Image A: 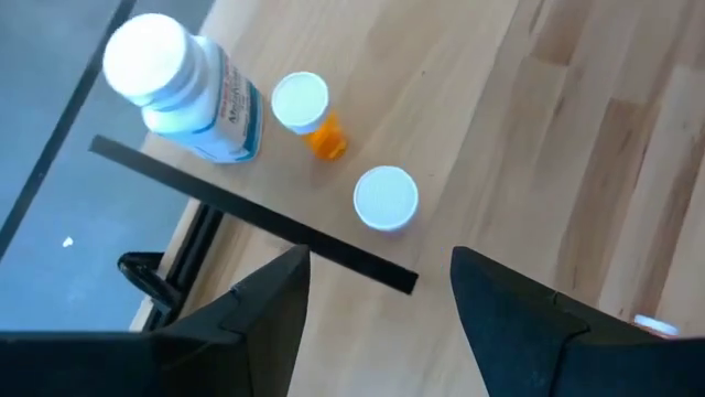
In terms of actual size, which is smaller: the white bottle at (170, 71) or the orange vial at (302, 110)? The orange vial
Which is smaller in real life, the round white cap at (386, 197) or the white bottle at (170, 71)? The round white cap
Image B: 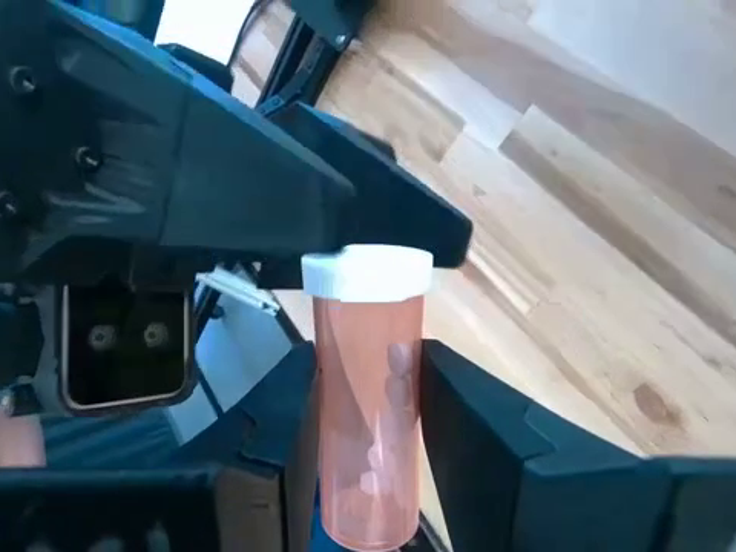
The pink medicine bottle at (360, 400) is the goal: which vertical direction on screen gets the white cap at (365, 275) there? Down
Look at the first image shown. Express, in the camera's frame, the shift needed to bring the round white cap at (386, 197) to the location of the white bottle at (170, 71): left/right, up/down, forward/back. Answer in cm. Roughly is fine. Left 9 cm / up 5 cm / forward 0 cm
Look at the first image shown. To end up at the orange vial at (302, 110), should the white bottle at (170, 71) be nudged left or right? Right
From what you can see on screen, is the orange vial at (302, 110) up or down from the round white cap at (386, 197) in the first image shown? Up
